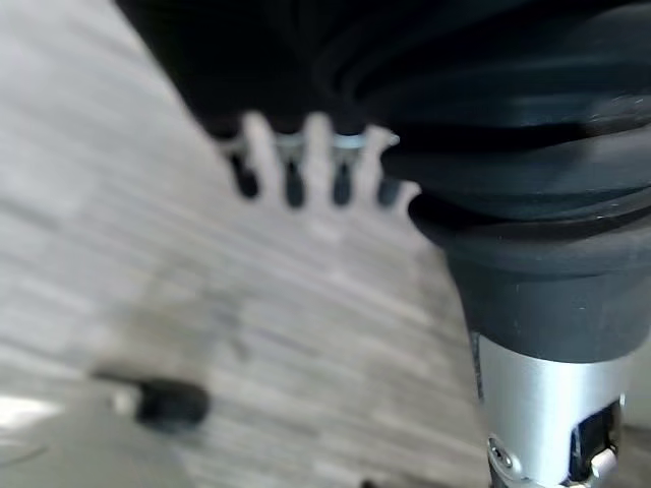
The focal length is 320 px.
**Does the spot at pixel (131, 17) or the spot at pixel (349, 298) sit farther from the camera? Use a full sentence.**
Of the spot at pixel (131, 17) and the spot at pixel (349, 298), the more remote from the camera is the spot at pixel (349, 298).

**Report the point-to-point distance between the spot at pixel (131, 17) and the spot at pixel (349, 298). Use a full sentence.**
The distance separating the spot at pixel (131, 17) and the spot at pixel (349, 298) is roughly 52 cm.

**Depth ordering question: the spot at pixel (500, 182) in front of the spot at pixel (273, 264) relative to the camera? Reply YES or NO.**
YES

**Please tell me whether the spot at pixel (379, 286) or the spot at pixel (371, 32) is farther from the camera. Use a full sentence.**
Looking at the spot at pixel (379, 286) and the spot at pixel (371, 32), the one further back is the spot at pixel (379, 286).

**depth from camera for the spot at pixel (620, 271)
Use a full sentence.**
The camera is separated from the spot at pixel (620, 271) by 8 cm.

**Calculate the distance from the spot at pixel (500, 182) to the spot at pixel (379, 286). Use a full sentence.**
From the spot at pixel (500, 182) to the spot at pixel (379, 286) it is 56 cm.

